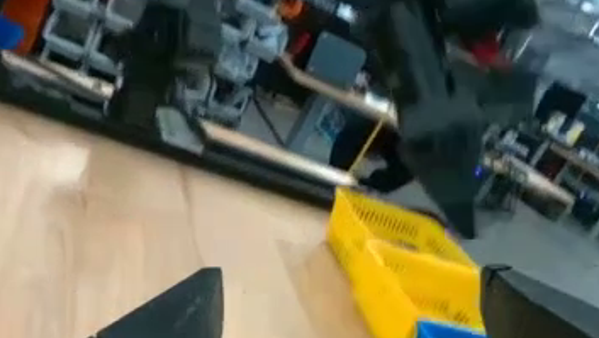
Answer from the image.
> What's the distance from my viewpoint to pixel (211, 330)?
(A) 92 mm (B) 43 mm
(A)
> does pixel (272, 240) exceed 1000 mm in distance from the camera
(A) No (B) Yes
(A)
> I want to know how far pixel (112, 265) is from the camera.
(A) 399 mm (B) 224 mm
(A)
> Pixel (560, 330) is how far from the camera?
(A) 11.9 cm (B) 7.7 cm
(B)
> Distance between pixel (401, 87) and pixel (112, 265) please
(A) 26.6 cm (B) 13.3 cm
(A)
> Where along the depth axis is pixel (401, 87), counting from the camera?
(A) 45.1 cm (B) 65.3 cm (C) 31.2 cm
(A)
